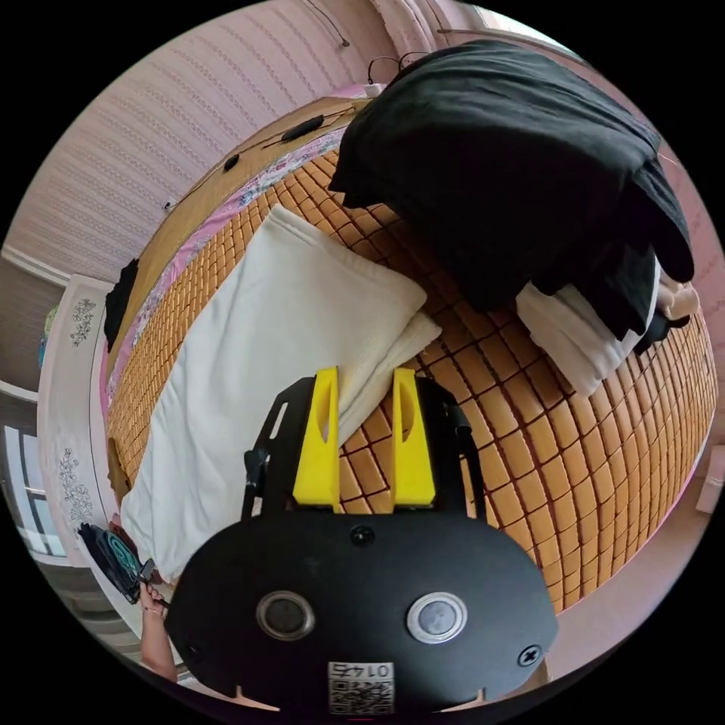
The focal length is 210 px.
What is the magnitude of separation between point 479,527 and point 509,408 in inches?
4.52

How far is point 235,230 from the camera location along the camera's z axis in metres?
0.296

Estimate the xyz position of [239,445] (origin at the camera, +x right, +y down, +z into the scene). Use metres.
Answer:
(-0.132, 0.081, 0.193)

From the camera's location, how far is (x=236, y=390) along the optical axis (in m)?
0.205

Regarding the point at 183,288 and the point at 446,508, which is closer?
the point at 446,508

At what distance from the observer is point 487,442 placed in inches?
5.17

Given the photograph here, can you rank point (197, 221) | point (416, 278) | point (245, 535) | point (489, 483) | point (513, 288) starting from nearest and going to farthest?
1. point (245, 535)
2. point (513, 288)
3. point (489, 483)
4. point (416, 278)
5. point (197, 221)

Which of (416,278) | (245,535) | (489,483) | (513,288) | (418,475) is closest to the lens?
(245,535)

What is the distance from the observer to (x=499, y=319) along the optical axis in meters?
0.142

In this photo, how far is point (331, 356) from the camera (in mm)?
170

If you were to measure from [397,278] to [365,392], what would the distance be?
9.3 centimetres

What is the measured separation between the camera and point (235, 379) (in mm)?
209

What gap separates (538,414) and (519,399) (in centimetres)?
2.0

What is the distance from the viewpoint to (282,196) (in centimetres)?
27.0

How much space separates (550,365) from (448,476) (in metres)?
0.133

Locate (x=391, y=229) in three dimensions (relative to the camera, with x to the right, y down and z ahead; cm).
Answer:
(2.8, -14.1, 18.6)

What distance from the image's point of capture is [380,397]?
156 mm

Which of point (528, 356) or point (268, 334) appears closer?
point (528, 356)

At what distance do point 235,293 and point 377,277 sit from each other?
0.193m

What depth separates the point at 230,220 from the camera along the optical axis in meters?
0.317

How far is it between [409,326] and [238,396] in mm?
187

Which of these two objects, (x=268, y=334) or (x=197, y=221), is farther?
(x=197, y=221)

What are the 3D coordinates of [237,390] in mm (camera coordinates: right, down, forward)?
(-137, 24, 205)
